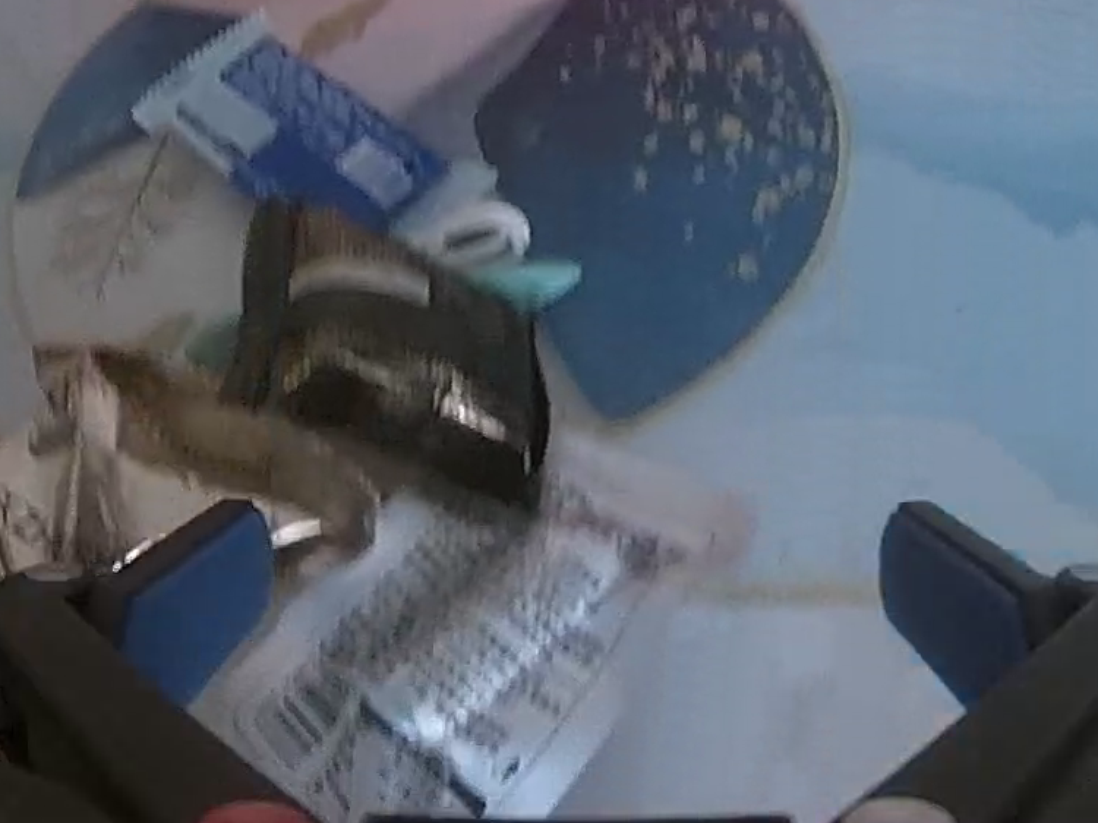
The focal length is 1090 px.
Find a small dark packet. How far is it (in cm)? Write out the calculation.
Pixel: (365, 341)
Edges: (241, 291), (546, 404)
Size in pixels = √((546 − 241)² + (404 − 291)²) = 325 px
True size ≈ 6.5 cm
Distance from the camera = focal length × true size / size in pixels = 1090 × 6.5 / 325 = 21.8 cm
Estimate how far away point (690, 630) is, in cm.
20.7
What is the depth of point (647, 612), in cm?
20.9
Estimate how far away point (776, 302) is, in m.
0.258
